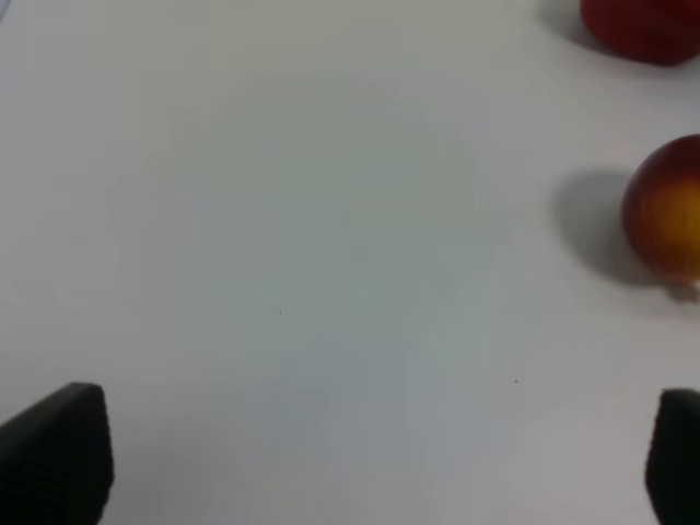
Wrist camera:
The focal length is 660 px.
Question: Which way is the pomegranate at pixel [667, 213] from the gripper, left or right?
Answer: right

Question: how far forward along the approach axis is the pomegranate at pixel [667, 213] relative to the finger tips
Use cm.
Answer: 23.4 cm

